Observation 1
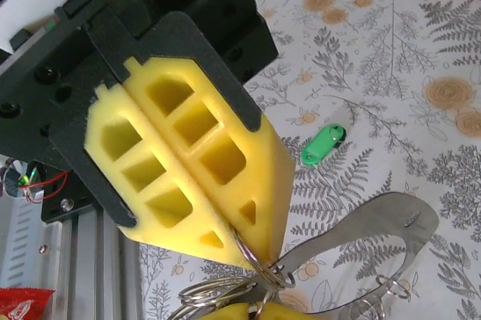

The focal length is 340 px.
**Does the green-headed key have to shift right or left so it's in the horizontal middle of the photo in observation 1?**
left

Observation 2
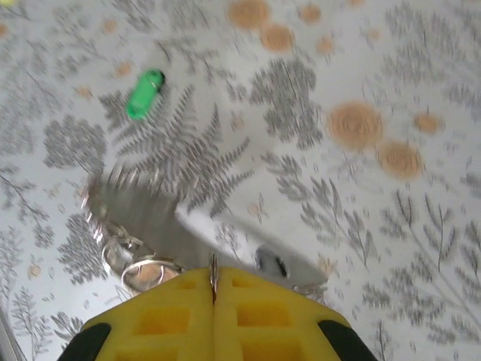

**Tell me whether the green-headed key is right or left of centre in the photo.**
left

